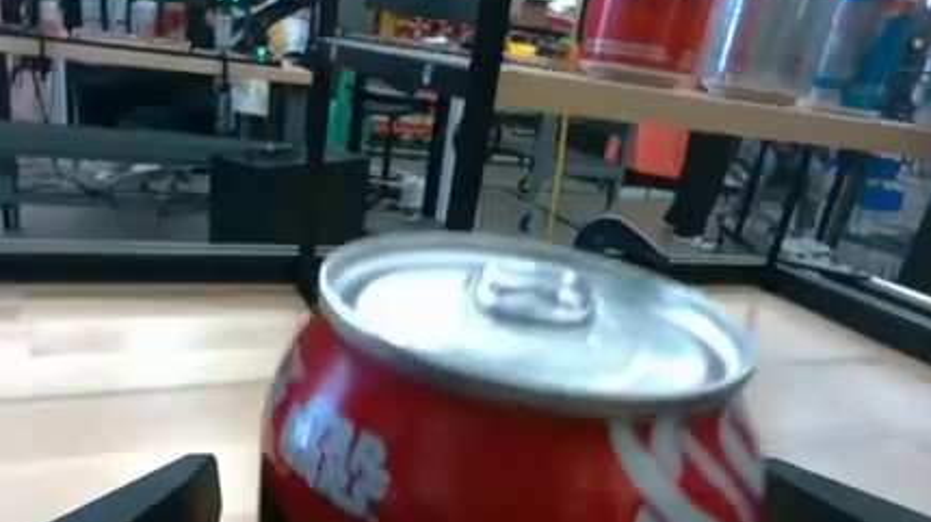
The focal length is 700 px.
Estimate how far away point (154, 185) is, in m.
3.434
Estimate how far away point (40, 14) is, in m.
2.833
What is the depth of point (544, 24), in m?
4.810
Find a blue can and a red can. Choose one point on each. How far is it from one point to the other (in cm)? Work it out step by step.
Blue can: pixel (882, 3), depth ≈ 43.0 cm
Red can: pixel (637, 44), depth ≈ 37.8 cm
Offset across the image ≈ 17.7 cm
Depth offset = 43.0 - 37.8 = 5.2 cm
Total distance = √(offset across the image² + depth offset²) = √(17.7² + 5.2²) = 18.4 cm
